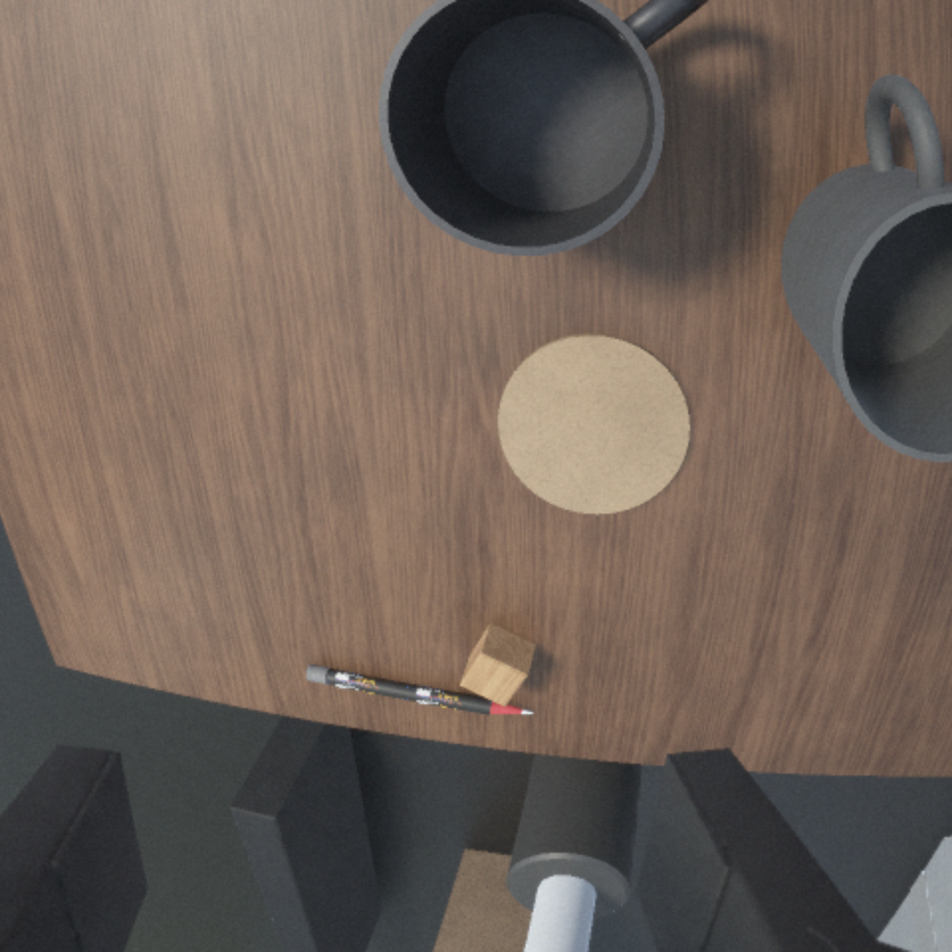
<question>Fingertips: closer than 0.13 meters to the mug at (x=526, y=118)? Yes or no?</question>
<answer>no</answer>
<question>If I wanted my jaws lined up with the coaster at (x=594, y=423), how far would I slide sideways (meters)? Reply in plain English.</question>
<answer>Measured left/right from the fingertips, the coaster at (x=594, y=423) sits 0.091 meters to the right.</answer>
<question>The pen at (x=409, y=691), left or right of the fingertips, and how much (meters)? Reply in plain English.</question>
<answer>In the left-right direction, the pen at (x=409, y=691) is displaced from the claw by 0.010 meters to the right.</answer>
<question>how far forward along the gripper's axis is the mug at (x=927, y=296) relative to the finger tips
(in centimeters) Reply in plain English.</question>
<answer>The approach-axis offset between the TCP and the mug at (x=927, y=296) is 22.5 centimeters.</answer>
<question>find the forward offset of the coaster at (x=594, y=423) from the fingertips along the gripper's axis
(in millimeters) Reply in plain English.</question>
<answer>Ignoring sideways offset, the coaster at (x=594, y=423) is ahead of the fingertips along the approach axis by 284 millimeters.</answer>
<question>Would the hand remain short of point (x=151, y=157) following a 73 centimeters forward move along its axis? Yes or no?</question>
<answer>no</answer>
